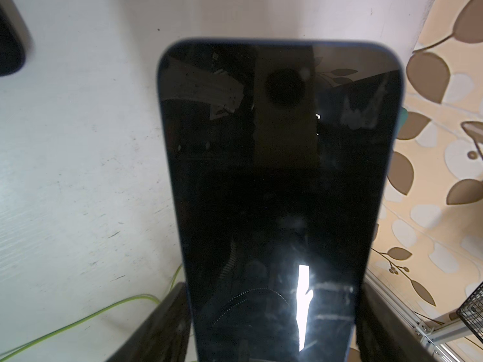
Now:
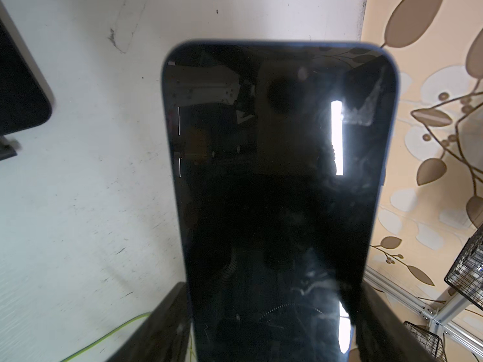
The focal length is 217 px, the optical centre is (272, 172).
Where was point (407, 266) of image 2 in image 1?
[410, 280]
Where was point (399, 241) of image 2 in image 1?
[408, 254]
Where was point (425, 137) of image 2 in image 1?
[470, 154]
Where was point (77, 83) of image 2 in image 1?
[66, 23]
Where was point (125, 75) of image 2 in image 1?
[135, 23]
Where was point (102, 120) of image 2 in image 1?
[99, 80]
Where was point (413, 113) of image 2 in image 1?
[464, 125]
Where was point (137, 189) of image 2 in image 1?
[139, 170]
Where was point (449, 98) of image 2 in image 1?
out of view
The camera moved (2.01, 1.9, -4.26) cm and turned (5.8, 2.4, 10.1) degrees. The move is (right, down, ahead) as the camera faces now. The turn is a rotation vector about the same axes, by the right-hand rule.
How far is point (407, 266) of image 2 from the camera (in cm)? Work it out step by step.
Same point in image 1: (410, 280)
Lens distortion: small, but non-square pixels can throw off triangulation
Depth ≈ 71.2 cm
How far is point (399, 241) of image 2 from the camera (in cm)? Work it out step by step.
Same point in image 1: (408, 254)
Lens distortion: small, but non-square pixels can throw off triangulation
Depth ≈ 68.1 cm
